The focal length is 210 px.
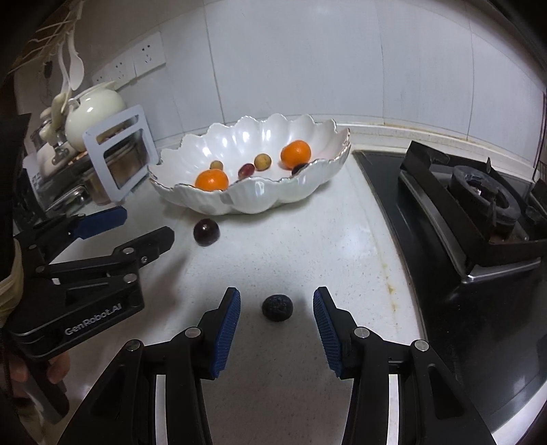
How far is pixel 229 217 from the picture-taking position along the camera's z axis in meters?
0.249

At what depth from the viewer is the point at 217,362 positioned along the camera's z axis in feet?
0.221

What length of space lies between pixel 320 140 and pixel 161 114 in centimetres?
37.2

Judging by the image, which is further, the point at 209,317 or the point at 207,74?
the point at 207,74

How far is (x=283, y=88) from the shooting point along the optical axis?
1.120 feet

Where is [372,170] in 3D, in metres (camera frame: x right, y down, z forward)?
(0.151, -0.102, 0.295)

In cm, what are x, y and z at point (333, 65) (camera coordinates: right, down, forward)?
(10.9, -32.2, 29.4)

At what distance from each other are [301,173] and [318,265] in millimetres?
82

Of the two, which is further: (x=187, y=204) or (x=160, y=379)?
(x=187, y=204)

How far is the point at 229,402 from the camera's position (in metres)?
0.105

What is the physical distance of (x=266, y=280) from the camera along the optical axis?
0.585 feet

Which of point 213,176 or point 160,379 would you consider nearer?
point 160,379

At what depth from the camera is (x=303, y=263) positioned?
188 mm

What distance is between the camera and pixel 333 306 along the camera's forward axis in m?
0.096

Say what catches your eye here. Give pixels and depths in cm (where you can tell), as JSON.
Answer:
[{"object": "white scalloped bowl", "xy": [260, 199], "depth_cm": 19.0}, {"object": "wrinkled black fruit", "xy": [277, 307], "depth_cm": 14.6}, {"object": "dark red plum", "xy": [206, 232], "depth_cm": 20.8}, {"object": "black gas stove", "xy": [479, 205]}]

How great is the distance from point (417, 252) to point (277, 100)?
0.368m

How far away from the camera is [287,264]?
0.620 feet

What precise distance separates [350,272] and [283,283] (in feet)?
0.193
